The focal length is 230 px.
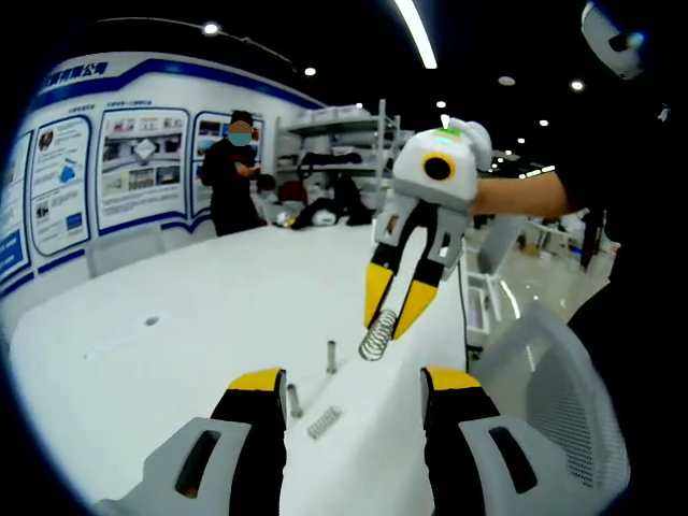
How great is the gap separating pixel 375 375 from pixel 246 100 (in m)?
2.913

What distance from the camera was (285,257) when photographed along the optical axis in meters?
0.821

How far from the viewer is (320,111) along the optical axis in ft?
7.811

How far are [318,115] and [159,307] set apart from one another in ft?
9.215

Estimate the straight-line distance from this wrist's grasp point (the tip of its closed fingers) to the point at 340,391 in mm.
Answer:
210

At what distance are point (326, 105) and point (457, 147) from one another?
406.5cm

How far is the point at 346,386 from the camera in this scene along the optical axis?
296mm

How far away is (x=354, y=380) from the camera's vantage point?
0.309 m

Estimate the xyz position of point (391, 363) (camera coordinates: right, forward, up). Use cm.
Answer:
(6.9, 34.3, -16.4)

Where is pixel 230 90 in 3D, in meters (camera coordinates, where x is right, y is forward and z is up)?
(-1.313, 1.716, 1.907)

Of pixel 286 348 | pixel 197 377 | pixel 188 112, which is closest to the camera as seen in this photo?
pixel 197 377

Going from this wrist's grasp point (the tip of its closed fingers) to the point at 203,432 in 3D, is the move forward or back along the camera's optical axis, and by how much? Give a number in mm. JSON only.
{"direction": "back", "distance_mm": 71}

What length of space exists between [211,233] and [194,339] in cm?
218.9

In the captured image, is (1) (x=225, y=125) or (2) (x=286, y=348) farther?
(1) (x=225, y=125)

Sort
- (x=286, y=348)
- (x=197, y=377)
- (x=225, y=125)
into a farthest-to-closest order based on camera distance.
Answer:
(x=225, y=125)
(x=286, y=348)
(x=197, y=377)

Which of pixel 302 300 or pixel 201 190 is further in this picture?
pixel 201 190

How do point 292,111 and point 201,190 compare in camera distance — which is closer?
point 201,190

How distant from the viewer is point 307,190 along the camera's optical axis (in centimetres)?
266.3

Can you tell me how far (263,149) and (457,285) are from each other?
8.911 ft

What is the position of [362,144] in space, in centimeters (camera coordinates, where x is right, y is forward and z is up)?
(17.7, 276.3, 159.6)

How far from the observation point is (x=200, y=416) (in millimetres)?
201

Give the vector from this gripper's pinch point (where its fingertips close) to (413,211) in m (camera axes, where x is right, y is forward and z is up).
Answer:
(0.055, 0.083, 0.106)

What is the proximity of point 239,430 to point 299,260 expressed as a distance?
0.764 metres

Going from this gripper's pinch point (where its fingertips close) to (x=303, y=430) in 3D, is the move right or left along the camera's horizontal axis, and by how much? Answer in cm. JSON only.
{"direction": "left", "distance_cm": 5.9}

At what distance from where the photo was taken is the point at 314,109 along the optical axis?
3014 mm

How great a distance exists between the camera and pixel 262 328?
411 millimetres

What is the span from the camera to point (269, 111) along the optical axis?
2.301 m
